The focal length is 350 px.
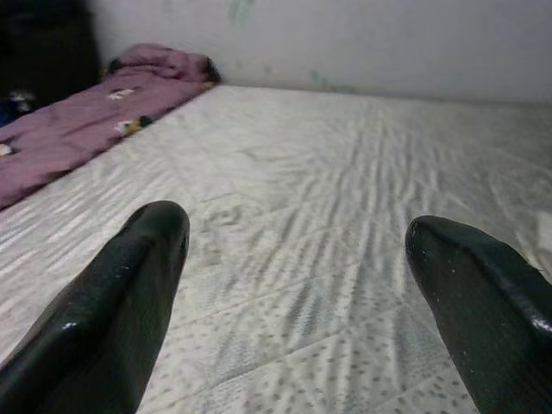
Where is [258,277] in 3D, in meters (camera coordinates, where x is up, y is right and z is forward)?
(-0.113, -0.029, 0.552)

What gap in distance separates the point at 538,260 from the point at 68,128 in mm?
1192

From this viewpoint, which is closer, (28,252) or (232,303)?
(232,303)

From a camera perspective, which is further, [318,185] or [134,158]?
[134,158]

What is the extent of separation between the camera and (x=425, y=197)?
2.354ft

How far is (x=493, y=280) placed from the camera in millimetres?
67

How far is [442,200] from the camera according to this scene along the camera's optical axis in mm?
710

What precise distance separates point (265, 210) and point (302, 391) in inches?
14.27

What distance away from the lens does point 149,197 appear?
756mm

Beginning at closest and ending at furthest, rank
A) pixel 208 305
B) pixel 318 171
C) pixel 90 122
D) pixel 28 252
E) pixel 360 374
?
pixel 360 374 → pixel 208 305 → pixel 28 252 → pixel 318 171 → pixel 90 122

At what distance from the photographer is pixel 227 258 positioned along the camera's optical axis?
58.9 cm

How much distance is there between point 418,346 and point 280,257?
24.3cm

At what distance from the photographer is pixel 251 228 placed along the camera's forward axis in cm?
65.0

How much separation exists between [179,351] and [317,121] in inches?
31.38

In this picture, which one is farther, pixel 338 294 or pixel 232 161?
pixel 232 161

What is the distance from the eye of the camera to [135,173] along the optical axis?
0.844m

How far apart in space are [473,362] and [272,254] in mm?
523

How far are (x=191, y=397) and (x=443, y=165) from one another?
72.2 cm

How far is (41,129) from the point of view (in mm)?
1055

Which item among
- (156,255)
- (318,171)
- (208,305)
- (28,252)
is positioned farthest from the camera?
(318,171)

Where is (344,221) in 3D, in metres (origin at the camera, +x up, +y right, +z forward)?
(-0.029, 0.128, 0.662)

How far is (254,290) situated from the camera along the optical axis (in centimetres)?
53.0

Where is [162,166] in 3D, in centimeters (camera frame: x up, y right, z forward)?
(9.6, -28.1, 86.6)
